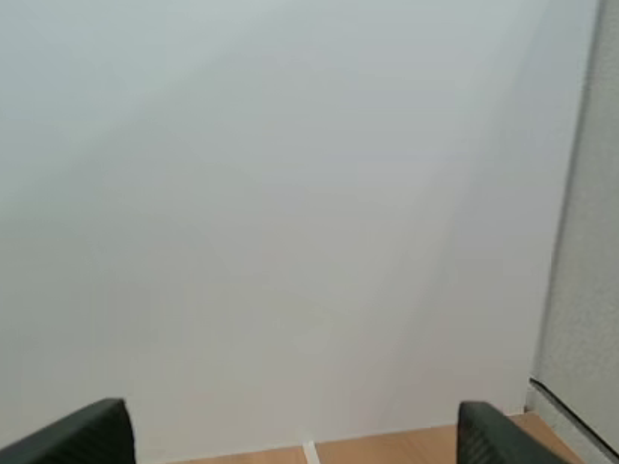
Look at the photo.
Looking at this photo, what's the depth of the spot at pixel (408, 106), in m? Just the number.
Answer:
0.522
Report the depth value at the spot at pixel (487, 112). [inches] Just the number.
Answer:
21.3
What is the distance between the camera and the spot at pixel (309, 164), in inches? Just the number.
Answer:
20.3
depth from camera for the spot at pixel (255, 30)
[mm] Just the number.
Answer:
472
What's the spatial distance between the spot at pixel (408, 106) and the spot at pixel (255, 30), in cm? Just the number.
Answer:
14.7
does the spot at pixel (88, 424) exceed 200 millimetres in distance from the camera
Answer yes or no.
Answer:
no
